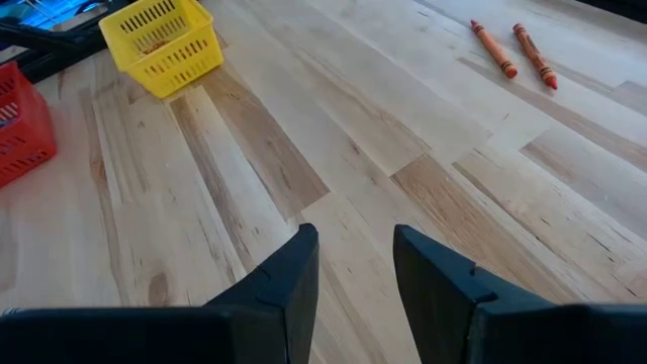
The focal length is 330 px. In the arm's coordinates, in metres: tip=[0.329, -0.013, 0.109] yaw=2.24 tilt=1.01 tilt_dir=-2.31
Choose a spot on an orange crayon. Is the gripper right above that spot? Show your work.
Orange crayon: pixel (501, 60)
Spot straight below the gripper: (395, 322)
Offset right in the picture ≈ 0.123 m
Offset up in the picture ≈ 0.220 m
Picture right, in the arm's axes = (cos(yaw), sin(yaw)) = (cos(2.24), sin(2.24)) = (-0.620, 0.784)
Picture up, in the arm's axes = (-sin(yaw), cos(yaw)) = (-0.784, -0.620)
Move = offset right * picture right + offset up * picture up = 0.123 * (-0.620, 0.784) + 0.220 * (-0.784, -0.620) = (-0.249, -0.040) m
Goal = tip + move = (0.329, -0.013) + (-0.249, -0.040) = (0.080, -0.053) m
Distance to move = sqrt((-0.249)^2 + (-0.040)^2) = 0.252 m
Lined up (within 0.02 m)? 0.252 >= 0.02, so no
